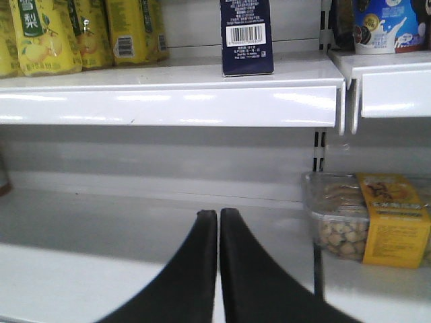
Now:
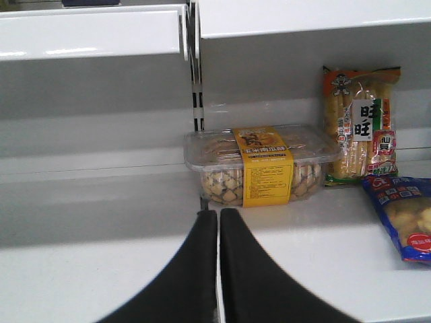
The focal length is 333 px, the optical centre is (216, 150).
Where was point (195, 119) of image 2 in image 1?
[315, 158]
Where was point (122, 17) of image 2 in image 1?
[281, 91]
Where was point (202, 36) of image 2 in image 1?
[363, 115]
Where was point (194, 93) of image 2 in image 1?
[316, 132]
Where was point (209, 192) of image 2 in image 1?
[325, 241]
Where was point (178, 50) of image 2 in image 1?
[333, 125]
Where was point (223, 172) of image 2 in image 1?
[344, 223]
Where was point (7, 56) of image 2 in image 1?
[177, 119]
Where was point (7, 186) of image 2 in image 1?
[137, 198]
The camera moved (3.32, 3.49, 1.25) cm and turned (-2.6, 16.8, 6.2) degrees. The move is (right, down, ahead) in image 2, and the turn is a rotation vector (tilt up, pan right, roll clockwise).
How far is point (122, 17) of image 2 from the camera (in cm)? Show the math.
In image 1: (281, 91)
Lens distortion: small
With the camera's turn undone = (281, 91) rotated by (2.6, -16.8, -6.2) degrees = (175, 75)
Shift in y = 75 - 17 = 58 px
Pixels from centre = 75 - 150 = -75 px
Depth = (focal length * move down - pixels from centre * move ahead) / shift = (333 * 3.49 - (-75) * 1.25) / 58 = (1162.17 - (-93.75)) / 58 = 1255.92 / 58 = 21.7 cm
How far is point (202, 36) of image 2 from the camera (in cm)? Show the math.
In image 1: (363, 115)
Lens distortion: small
With the camera's turn undone = (363, 115) rotated by (2.6, -16.8, -6.2) degrees = (253, 93)
Shift in y = 93 - 36 = 57 px
Pixels from centre = 93 - 150 = -57 px
Depth = (focal length * move down - pixels from centre * move ahead) / shift = (333 * 3.49 - (-57) * 1.25) / 57 = (1162.17 - (-71.25)) / 57 = 1233.42 / 57 = 21.6 cm
